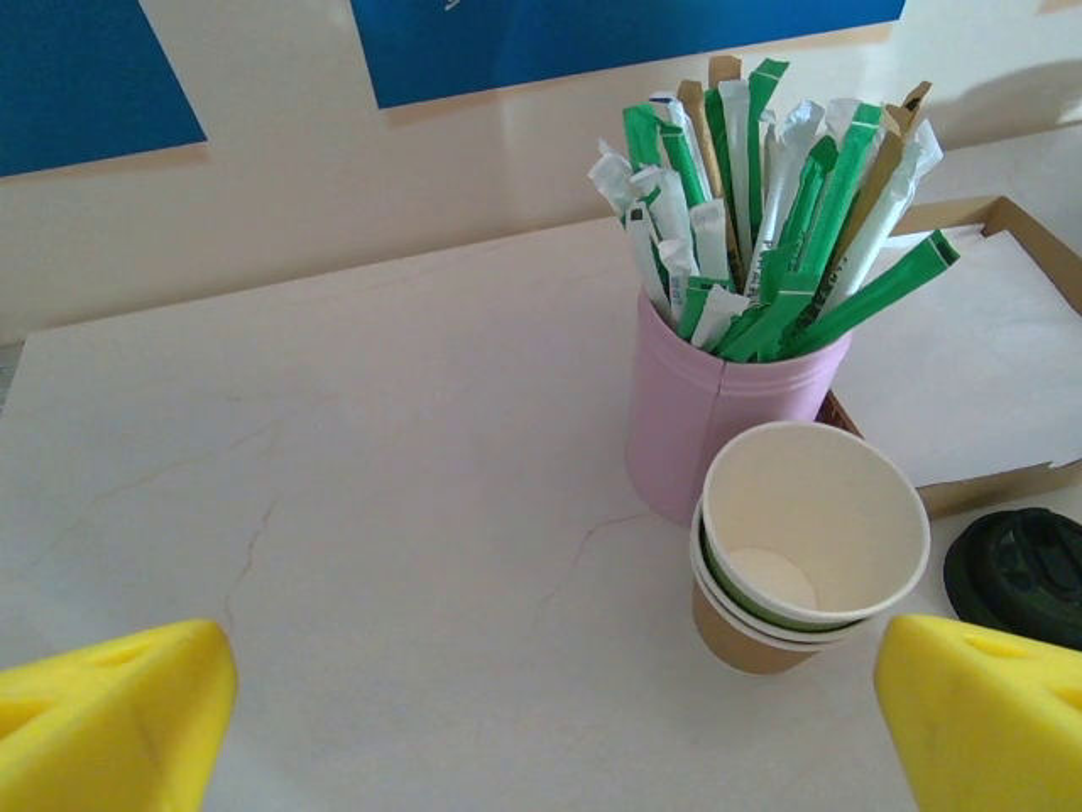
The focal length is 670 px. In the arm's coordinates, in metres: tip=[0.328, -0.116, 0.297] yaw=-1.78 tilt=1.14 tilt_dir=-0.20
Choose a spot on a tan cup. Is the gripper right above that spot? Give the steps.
Tan cup: pixel (753, 640)
Going straight down, the gripper lands: below the picture
Error right in the picture ≈ 0.079 m
Error up in the picture ≈ 0.069 m
Picture right, in the arm's axes = (cos(yaw), sin(yaw)) = (cos(-1.78), sin(-1.78)) = (-0.208, -0.978)
Picture up, in the arm's axes = (-sin(yaw), cos(yaw)) = (0.978, -0.208)
Move = error right × picture right + error up × picture up = 0.079 × (-0.208, -0.978) + 0.069 × (0.978, -0.208) = (0.051, -0.092) m
Target = tip + move = (0.328, -0.116) + (0.051, -0.092) = (0.379, -0.208) m
Distance to move = √(0.051² + (-0.092)²) = 0.105 m
Lined up (within 0.02 m)? 0.105 ≥ 0.02, so no
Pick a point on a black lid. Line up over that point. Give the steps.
Black lid: pixel (1023, 577)
Going straight down, the gripper lands: below the picture
Error right in the picture ≈ 0.239 m
Error up in the picture ≈ 0.115 m
Picture right, in the arm's axes = (cos(yaw), sin(yaw)) = (cos(-1.78), sin(-1.78)) = (-0.208, -0.978)
Picture up, in the arm's axes = (-sin(yaw), cos(yaw)) = (0.978, -0.208)
Move = error right × picture right + error up × picture up = 0.239 × (-0.208, -0.978) + 0.115 × (0.978, -0.208) = (0.063, -0.258) m
Target = tip + move = (0.328, -0.116) + (0.063, -0.258) = (0.391, -0.374) m
Distance to move = √(0.063² + (-0.258)²) = 0.266 m
Lined up before moving (within 0.02 m)? 0.266 ≥ 0.02, so no
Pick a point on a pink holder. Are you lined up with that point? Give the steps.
Pink holder: pixel (712, 423)
Going straight down, the gripper lands: below the picture
Error right in the picture ≈ 0.074 m
Error up in the picture ≈ 0.164 m
Picture right, in the arm's axes = (cos(yaw), sin(yaw)) = (cos(-1.78), sin(-1.78)) = (-0.208, -0.978)
Picture up, in the arm's axes = (-sin(yaw), cos(yaw)) = (0.978, -0.208)
Move = error right × picture right + error up × picture up = 0.074 × (-0.208, -0.978) + 0.164 × (0.978, -0.208) = (0.145, -0.106) m
Target = tip + move = (0.328, -0.116) + (0.145, -0.106) = (0.473, -0.222) m
Distance to move = √(0.145² + (-0.106)²) = 0.180 m
Lined up (within 0.02 m)? 0.180 ≥ 0.02, so no
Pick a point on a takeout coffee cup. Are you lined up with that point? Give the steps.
Takeout coffee cup: pixel (812, 523)
Going straight down, the gripper lands: below the picture
Error right in the picture ≈ 0.120 m
Error up in the picture ≈ 0.127 m
Picture right, in the arm's axes = (cos(yaw), sin(yaw)) = (cos(-1.78), sin(-1.78)) = (-0.208, -0.978)
Picture up, in the arm's axes = (-sin(yaw), cos(yaw)) = (0.978, -0.208)
Move = error right × picture right + error up × picture up = 0.120 × (-0.208, -0.978) + 0.127 × (0.978, -0.208) = (0.099, -0.144) m
Target = tip + move = (0.328, -0.116) + (0.099, -0.144) = (0.427, -0.260) m
Distance to move = √(0.099² + (-0.144)²) = 0.175 m
Lined up (within 0.02 m)? 0.175 ≥ 0.02, so no
